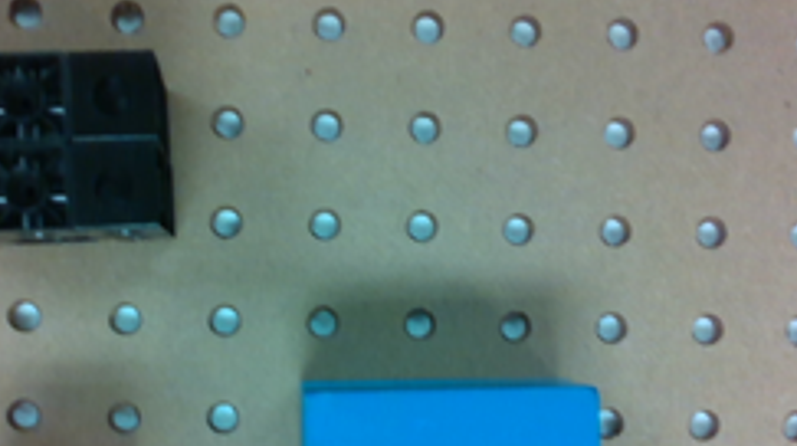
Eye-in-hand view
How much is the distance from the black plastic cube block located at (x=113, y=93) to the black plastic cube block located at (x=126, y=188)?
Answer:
It comes to 2.1 cm.
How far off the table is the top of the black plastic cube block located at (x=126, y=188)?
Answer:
It reaches 3.9 cm.
